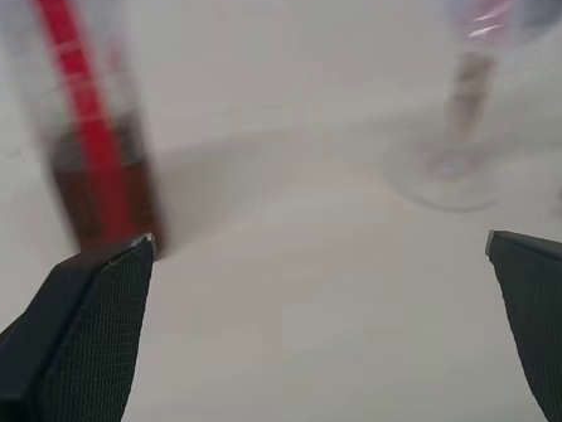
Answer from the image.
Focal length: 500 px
[request] What depth would a depth sensor at the camera report for the point at 460,131? Tell me briefly.
[reply] About 29.1 cm.
[request] What depth would a depth sensor at the camera report for the bottle at 68,90? Tell me briefly.
[reply] About 16.7 cm.
[request] What depth would a depth sensor at the camera report for the point at 72,126? Tell me briefly.
[reply] About 17.8 cm.
